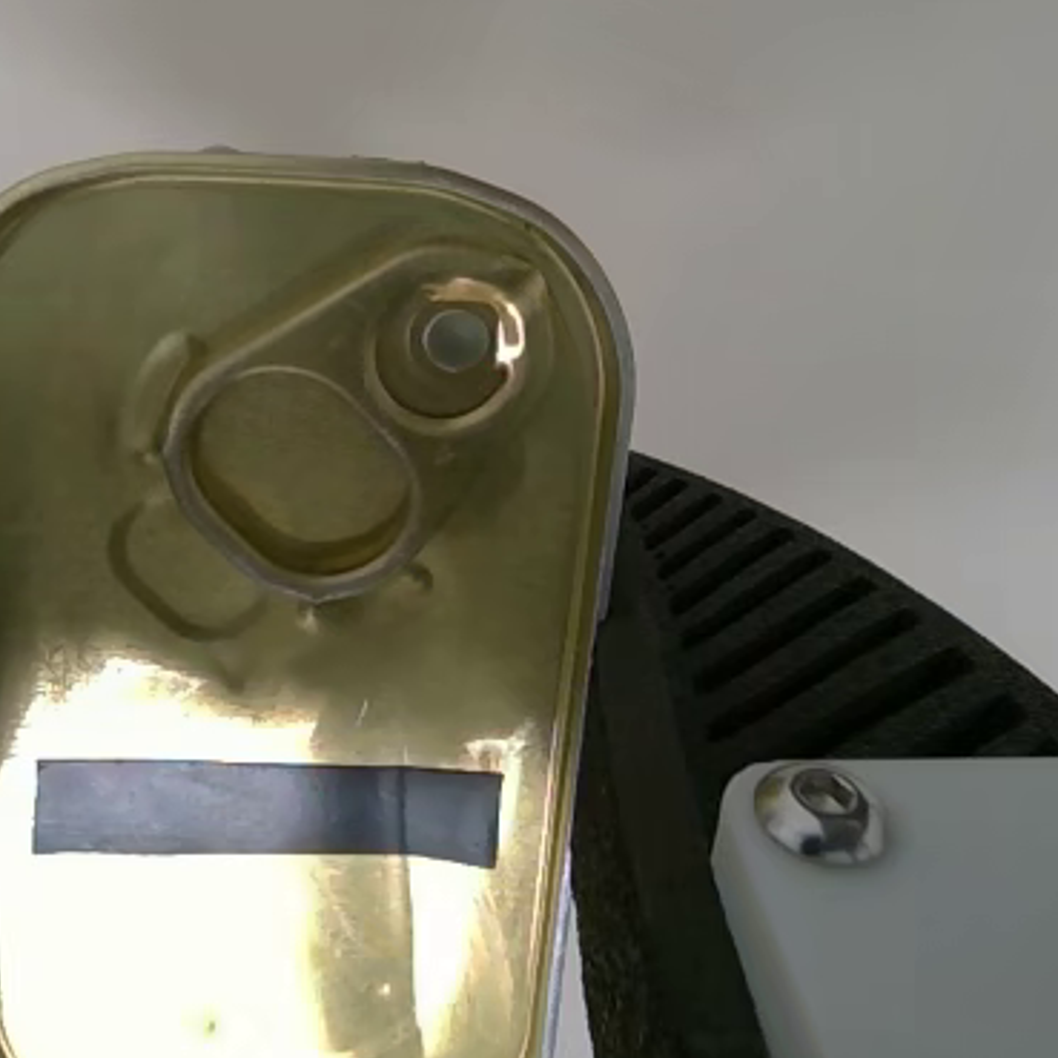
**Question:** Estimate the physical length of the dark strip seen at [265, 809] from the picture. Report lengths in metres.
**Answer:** 0.038

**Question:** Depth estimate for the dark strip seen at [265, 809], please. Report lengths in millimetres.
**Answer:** 93

